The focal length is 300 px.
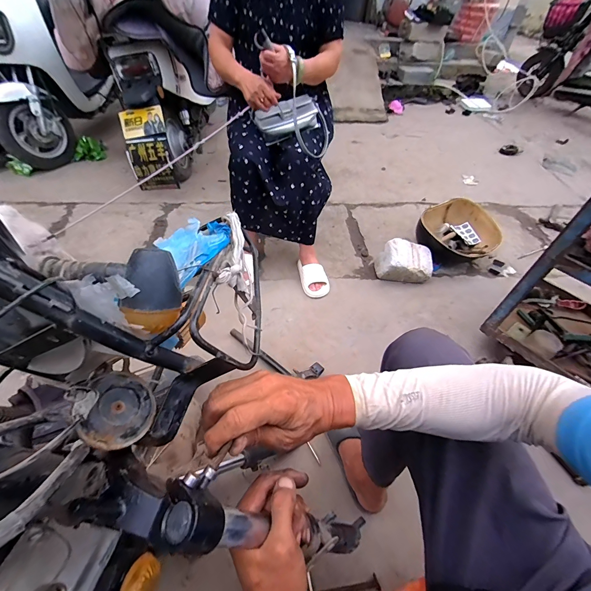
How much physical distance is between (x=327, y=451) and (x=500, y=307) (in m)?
0.678

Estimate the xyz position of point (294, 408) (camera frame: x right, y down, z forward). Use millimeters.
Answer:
(-1, 107, 283)

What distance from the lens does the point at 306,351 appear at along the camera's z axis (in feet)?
3.488

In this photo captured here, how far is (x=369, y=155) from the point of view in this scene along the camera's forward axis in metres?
2.243

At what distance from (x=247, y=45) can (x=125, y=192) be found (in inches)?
43.34

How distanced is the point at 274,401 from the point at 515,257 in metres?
1.637

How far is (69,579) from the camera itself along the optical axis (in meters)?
0.280

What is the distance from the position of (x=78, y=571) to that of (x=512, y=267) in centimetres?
169.7

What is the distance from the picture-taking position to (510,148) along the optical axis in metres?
2.208

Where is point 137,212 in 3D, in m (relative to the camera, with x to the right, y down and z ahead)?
(-0.858, -0.448, 1.622)

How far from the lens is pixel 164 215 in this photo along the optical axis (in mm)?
1613

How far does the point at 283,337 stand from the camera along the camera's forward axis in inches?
43.15

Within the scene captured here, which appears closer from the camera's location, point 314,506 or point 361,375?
point 361,375

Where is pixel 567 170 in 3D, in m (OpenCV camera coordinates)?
(1.828, -0.842, 2.014)

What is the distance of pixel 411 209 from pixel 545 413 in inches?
64.52

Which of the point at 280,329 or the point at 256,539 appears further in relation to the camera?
the point at 280,329

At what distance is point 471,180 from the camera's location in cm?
196.4

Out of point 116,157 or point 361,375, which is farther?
point 116,157

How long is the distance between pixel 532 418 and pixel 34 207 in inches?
86.31

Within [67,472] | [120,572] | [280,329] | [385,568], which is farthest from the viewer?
[280,329]

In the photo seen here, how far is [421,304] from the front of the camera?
1.213 m

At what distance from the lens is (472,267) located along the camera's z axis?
55.32 inches

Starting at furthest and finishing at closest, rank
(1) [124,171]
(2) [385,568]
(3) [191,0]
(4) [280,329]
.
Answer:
(1) [124,171], (3) [191,0], (4) [280,329], (2) [385,568]
